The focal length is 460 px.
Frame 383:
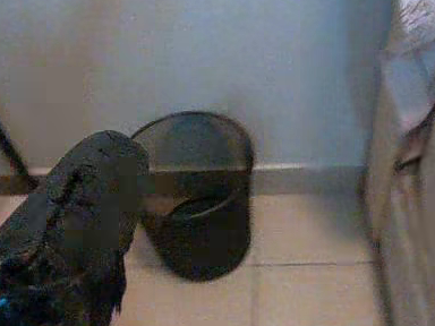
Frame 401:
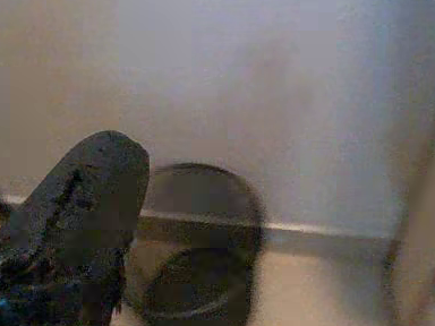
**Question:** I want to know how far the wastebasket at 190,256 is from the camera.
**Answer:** In this image, the depth of the wastebasket at 190,256 is roughly 883 mm.

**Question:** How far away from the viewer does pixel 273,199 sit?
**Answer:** Along the camera's viewing axis, pixel 273,199 is 782 mm out.

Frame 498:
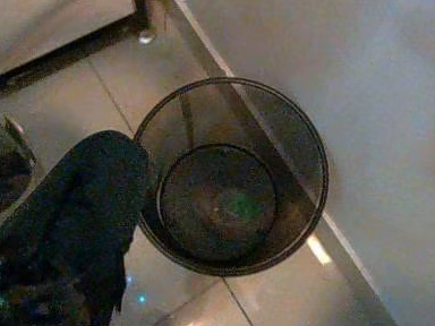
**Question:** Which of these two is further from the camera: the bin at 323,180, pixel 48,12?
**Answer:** Of the bin at 323,180 and pixel 48,12, the more remote from the camera is pixel 48,12.

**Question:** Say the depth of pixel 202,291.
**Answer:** From the look of it, pixel 202,291 is 720 mm from the camera.

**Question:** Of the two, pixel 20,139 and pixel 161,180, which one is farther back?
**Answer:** Comparing how far pixel 20,139 and pixel 161,180 are from the camera, the farther is pixel 161,180.

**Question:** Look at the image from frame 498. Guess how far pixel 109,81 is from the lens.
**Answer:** Pixel 109,81 lies at roughly 793 mm from the camera.

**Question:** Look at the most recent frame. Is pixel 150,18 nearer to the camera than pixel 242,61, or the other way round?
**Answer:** Of pixel 242,61 and pixel 150,18, the shallower in depth is pixel 242,61.

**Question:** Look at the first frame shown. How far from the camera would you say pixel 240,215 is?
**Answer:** The range from the camera to pixel 240,215 is 817 mm.

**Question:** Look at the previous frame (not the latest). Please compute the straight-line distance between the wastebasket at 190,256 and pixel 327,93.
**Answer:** The estimated distance from pixel 327,93 to the wastebasket at 190,256 is 447 mm.

